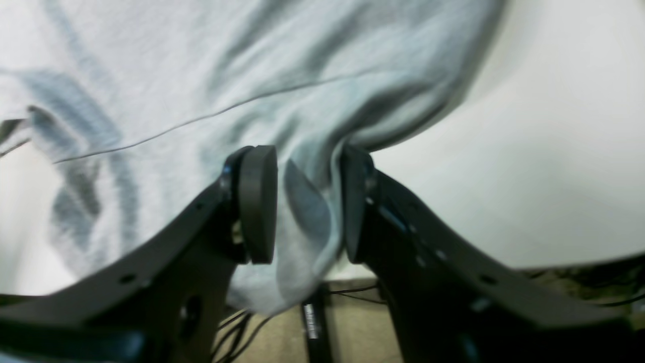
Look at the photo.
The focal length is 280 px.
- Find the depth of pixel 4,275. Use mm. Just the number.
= 218
